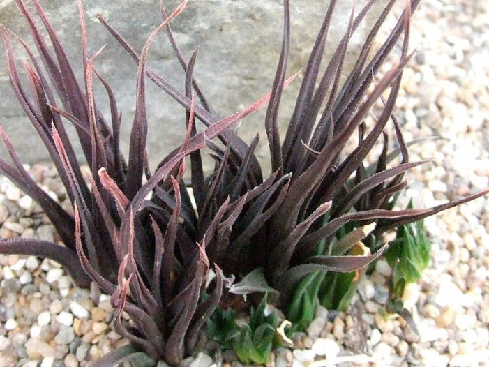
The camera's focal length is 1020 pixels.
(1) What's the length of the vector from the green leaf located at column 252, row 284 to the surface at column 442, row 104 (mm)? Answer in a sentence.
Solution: The green leaf located at column 252, row 284 and the surface at column 442, row 104 are 190 millimeters apart.
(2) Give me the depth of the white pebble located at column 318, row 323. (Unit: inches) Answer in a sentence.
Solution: In this image, the depth of the white pebble located at column 318, row 323 is roughly 15.7 inches.
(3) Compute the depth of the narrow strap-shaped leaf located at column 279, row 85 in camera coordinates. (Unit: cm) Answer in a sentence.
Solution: Seen from the camera, the narrow strap-shaped leaf located at column 279, row 85 lies at a depth of 34.6 centimeters.
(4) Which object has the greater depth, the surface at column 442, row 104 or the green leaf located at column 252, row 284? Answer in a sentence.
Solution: Comparing the green leaf located at column 252, row 284 and the surface at column 442, row 104, the more distant object is the surface at column 442, row 104.
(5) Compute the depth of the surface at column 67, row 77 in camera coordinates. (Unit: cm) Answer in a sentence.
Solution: Seen from the camera, the surface at column 67, row 77 lies at a depth of 35.6 centimeters.
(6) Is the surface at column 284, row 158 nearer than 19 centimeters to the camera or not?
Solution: No.
